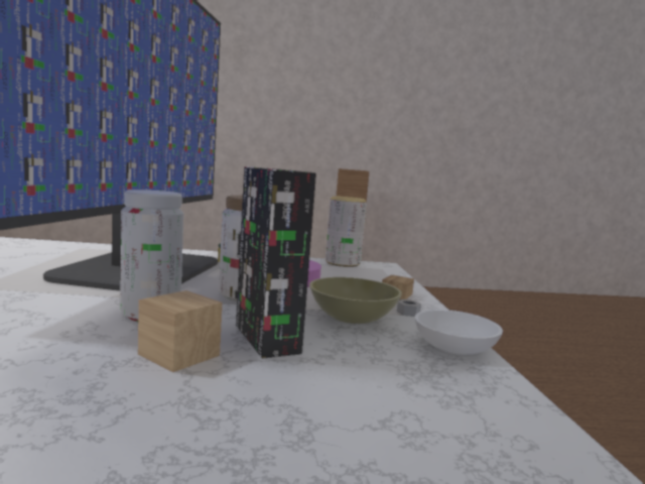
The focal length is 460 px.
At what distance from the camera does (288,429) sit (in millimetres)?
303

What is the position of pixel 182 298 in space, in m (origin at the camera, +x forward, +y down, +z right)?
(0.401, 0.049, -0.121)

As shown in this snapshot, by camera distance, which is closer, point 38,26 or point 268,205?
point 268,205

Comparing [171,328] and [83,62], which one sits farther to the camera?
[83,62]

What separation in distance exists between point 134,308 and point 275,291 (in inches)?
6.40

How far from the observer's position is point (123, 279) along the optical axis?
469 millimetres

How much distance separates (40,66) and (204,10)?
0.433 metres

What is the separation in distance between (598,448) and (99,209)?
0.547 meters

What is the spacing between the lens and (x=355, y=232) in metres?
0.819

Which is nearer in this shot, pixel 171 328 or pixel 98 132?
pixel 171 328

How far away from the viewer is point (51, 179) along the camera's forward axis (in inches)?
18.63

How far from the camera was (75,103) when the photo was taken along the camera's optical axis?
1.629ft

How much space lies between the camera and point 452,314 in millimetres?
510

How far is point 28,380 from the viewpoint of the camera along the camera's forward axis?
33.8 centimetres

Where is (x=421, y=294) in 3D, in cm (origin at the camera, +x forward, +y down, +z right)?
(67.7, 7.7, 14.5)

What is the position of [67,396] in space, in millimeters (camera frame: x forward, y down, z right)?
(320, 107, -176)

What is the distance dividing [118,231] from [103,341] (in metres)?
0.268

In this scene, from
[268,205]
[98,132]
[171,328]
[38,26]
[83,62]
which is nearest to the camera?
[171,328]

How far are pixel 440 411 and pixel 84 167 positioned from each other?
17.73 inches

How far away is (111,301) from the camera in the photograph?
0.530 metres

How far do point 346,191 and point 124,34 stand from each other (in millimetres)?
2211

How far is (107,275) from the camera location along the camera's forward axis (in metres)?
0.602

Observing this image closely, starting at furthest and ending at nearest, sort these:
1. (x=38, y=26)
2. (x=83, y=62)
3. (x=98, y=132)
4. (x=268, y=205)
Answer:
(x=98, y=132), (x=83, y=62), (x=38, y=26), (x=268, y=205)
